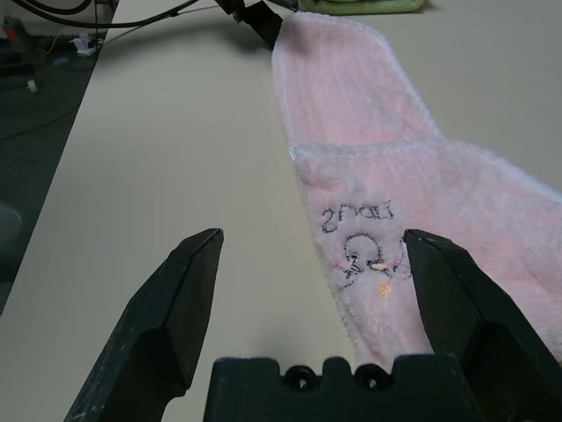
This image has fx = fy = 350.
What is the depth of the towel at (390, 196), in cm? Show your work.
Physical size ~ 12.8 cm
Opposite edges: (310, 218), (512, 165)
Size in the image = sqrt((512 - 310)**2 + (218 - 165)**2) = 209 px
Depth = focal length * physical size / size in the image = 350 * 12.8 / 209 = 21.4 cm
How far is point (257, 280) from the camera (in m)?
0.192
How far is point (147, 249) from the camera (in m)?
0.207
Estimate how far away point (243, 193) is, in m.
0.235
